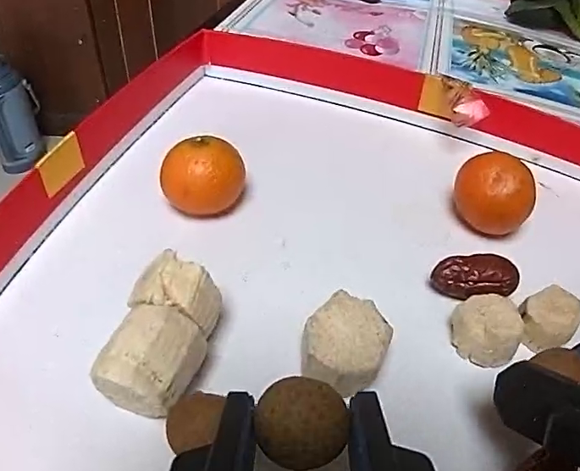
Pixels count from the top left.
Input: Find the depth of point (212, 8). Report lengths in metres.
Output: 1.370
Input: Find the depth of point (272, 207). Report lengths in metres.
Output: 0.209
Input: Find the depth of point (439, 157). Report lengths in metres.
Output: 0.244
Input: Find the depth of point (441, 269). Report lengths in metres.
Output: 0.175
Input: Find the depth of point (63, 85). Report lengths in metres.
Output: 1.455
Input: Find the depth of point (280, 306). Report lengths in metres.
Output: 0.174
